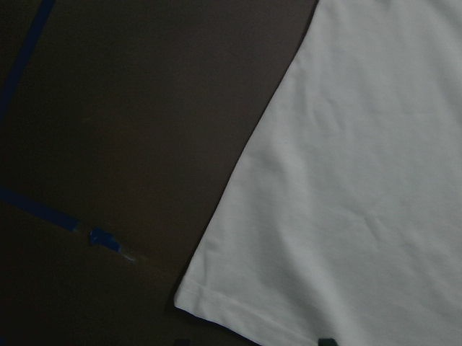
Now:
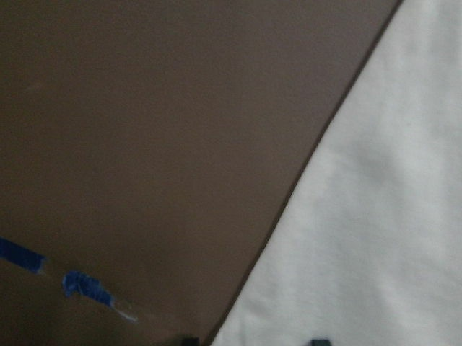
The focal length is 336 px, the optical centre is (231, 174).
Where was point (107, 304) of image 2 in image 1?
[116, 250]
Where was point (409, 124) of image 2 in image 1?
[287, 142]
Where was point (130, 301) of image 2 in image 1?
[132, 248]
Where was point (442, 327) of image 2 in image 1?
[313, 254]
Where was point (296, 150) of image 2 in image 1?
[231, 155]
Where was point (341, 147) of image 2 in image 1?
[254, 154]
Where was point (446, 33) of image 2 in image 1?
[300, 100]
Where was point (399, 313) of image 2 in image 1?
[289, 246]
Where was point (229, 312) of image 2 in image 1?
[193, 252]
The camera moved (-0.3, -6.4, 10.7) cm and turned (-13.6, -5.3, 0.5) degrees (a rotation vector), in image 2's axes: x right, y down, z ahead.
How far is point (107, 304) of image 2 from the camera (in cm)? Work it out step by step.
Same point in image 1: (116, 250)
Lens distortion: small
With the camera's turn undone = (116, 250) rotated by (13.6, 5.3, -0.5) degrees = (152, 169)
Shift in y = 169 - 304 = -135 px
Pixels from centre = 169 - 174 = -5 px
Depth = (focal length × move down - pixels from centre × move ahead) / shift = (336 × (-6.4) - (-5) × 10.7) / (-135) = (-2150.4 - (-53.5)) / (-135) = -2096.9 / (-135) = 15.5 cm
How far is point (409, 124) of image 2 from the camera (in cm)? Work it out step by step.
Same point in image 1: (287, 142)
Lens distortion: small
With the camera's turn undone = (287, 142) rotated by (13.6, 5.3, -0.5) degrees = (323, 56)
Shift in x = 323 - 409 = -86 px
Pixels from centre = 323 - 231 = 92 px
Depth = (focal length × move right - pixels from centre × move ahead) / shift = (336 × (-0.3) - 92 × 10.7) / (-86) = (-100.8 - 984.4) / (-86) = -1085.2 / (-86) = 12.6 cm
